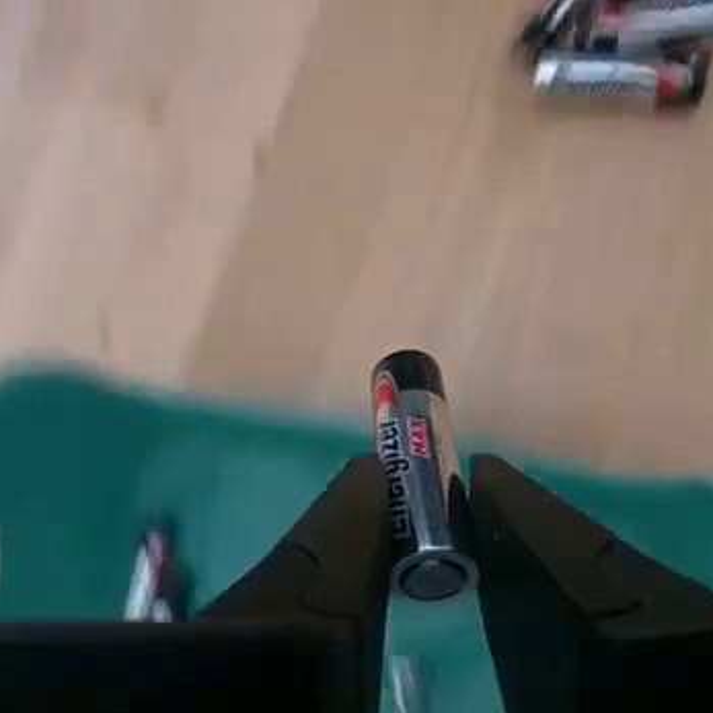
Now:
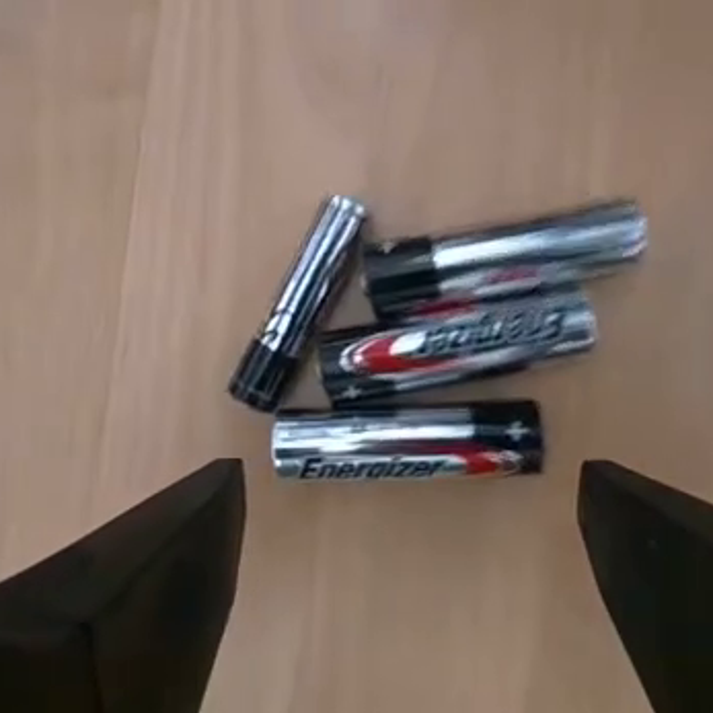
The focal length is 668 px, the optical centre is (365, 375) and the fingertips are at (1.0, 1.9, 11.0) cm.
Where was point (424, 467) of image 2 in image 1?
[626, 86]
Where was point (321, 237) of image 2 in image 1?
out of view
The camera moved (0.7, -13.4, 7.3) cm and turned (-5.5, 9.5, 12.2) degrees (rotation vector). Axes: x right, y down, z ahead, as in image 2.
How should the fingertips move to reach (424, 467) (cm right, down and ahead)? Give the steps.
In image 1: (626, 86)
Lens distortion: small
With the camera's turn undone = (626, 86) rotated by (5.5, -9.5, -12.2) degrees = (443, -17)
Shift in y = -17 - 467 = -484 px
Pixels from centre = -17 - 375 = -392 px
Depth = (focal length * move down - pixels from centre * move ahead) / shift = (668 * (-13.4) - (-392) * 7.3) / (-484) = (-8951.2 - (-2861.6)) / (-484) = -6089.6 / (-484) = 12.6 cm
Right of the camera = (x - centre x) * depth / focal length = (424 - 365) * 12.6 / 668 = 1.1 cm
Down from the camera = (y - centre y) * depth / focal length = (467 - 375) * 12.6 / 668 = 1.7 cm
From the fingertips = (right, down, depth) - fingertips = (1.1, 1.7, 12.6) - (1.0, 1.9, 11.0) = (0.1, -0.2, 1.6) cm
Between the fingers? no
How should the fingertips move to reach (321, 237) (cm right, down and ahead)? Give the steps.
In image 1: out of view, so can't triangulate
Depth ≈ 12.5 cm
Right of the camera = (x - centre x) * depth / focal length = (321 - 365) * 12.5 / 668 = -0.8 cm
Down from the camera = (y - centre y) * depth / focal length = (237 - 375) * 12.5 / 668 = -2.6 cm
From the fingertips = (right, down, depth) - fingertips = (-0.8, -2.6, 12.5) - (1.0, 1.9, 11.0) = (-1.8, -4.5, 1.5) cm
Between the fingers? no
